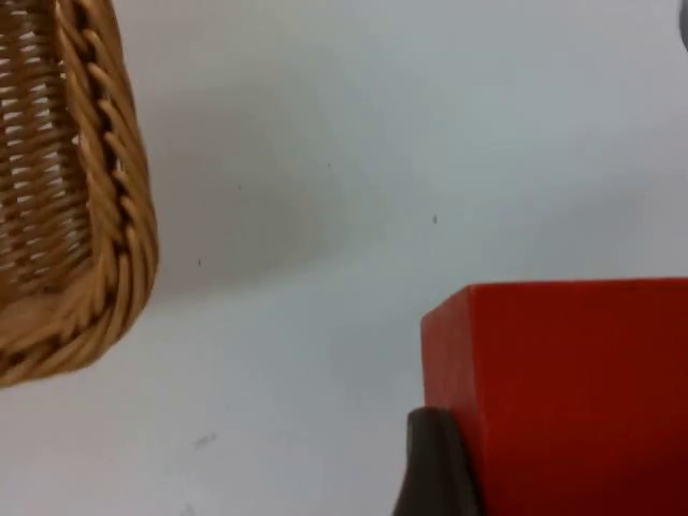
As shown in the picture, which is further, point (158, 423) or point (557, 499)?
point (158, 423)

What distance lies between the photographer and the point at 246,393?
0.349 metres

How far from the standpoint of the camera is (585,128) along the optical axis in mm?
393

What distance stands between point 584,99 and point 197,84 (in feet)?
0.750

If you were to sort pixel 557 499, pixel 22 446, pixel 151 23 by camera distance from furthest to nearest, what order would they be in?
pixel 151 23, pixel 22 446, pixel 557 499

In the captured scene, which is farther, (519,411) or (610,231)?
(610,231)

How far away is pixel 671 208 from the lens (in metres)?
0.388

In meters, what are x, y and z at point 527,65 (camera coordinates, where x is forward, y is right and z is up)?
(0.397, 0.111, 0.127)

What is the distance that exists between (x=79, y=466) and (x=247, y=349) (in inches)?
4.02

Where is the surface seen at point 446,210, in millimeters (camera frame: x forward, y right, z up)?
(377, 60, 38)

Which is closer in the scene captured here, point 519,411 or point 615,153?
point 519,411

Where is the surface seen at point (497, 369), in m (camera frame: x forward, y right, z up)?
(0.089, 0.021, -0.013)

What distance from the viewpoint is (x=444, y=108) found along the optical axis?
38.8cm

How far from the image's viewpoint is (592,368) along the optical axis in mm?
88

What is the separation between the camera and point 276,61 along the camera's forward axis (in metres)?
0.383

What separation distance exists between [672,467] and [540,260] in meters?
0.301

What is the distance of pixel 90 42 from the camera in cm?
20.2

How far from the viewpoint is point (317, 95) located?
1.253 feet

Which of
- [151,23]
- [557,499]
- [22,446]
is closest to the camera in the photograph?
[557,499]

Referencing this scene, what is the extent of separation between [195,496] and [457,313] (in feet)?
0.910

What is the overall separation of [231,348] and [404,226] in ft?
0.389

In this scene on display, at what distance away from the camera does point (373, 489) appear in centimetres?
34.7
